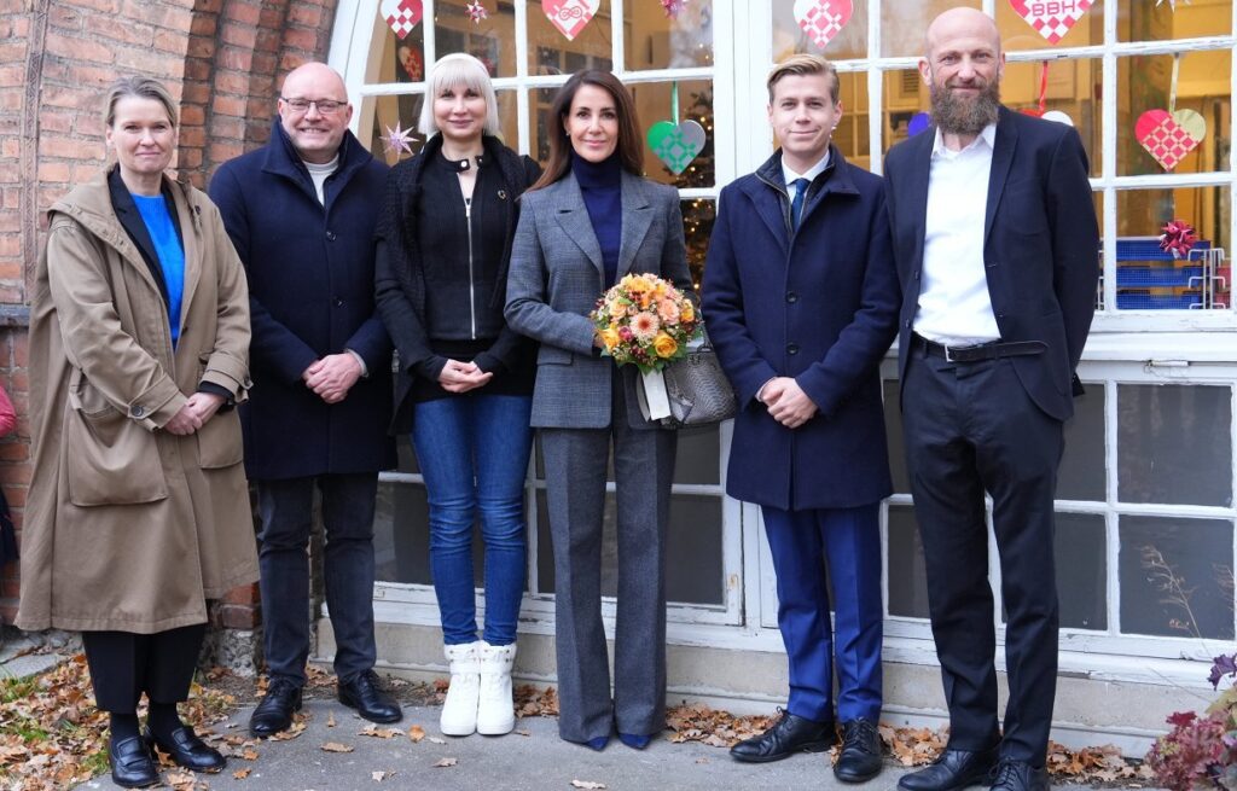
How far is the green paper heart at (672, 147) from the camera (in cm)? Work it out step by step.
Endpoints: (645, 140), (705, 140)
True size ≈ 22.2 cm
Size in the image = 705 - 645 = 60 px
Focal length ≈ 1350 px
Depth = focal length × true size / size in the image = 1350 × 22.2 / 60 = 499.5 cm
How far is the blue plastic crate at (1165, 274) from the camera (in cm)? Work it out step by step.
Endpoints: (1117, 275), (1202, 272)
True size ≈ 28.7 cm
Size in the image = √((1202 - 1117)² + (275 - 272)²) = 85 px
Depth = focal length × true size / size in the image = 1350 × 28.7 / 85 = 455.8 cm
